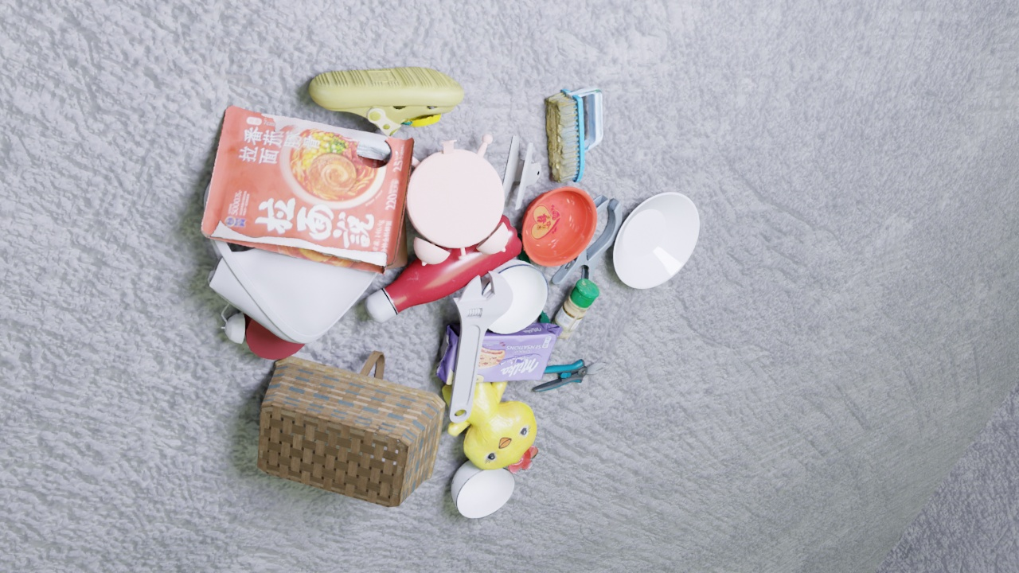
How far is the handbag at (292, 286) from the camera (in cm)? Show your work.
Opposite edges: (210, 241), (375, 275)
Actual span parallel to the image plane ≈ 21.2 cm
Span in pixels = √((375 − 210)² + (275 − 241)²) = 168 px
Focal length ≈ 730 px
Distance from the camera = focal length × actual span ÷ span in pixels = 730 × 21.2 ÷ 168 = 92.1 cm
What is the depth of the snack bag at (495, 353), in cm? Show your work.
Opposite edges: (439, 354), (551, 352)
Actual span parallel to the image plane ≈ 18.0 cm
Span in pixels = √((551 − 439)² + (354 − 352)²) = 112 px
Distance from the camera = focal length × actual span ÷ span in pixels = 730 × 18.0 ÷ 112 = 117.3 cm
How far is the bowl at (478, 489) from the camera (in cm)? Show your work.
Opposite edges: (450, 488), (514, 488)
Actual span parallel to the image plane ≈ 11.2 cm
Span in pixels = 514 − 450 = 64 px
Distance from the camera = focal length × actual span ÷ span in pixels = 730 × 11.2 ÷ 64 = 127.7 cm
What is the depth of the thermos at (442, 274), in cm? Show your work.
Opposite edges: (365, 309), (518, 236)
Actual span parallel to the image plane ≈ 24.3 cm
Span in pixels = √((518 − 365)² + (309 − 236)²) = 170 px
Distance from the camera = focal length × actual span ÷ span in pixels = 730 × 24.3 ÷ 170 = 104.3 cm
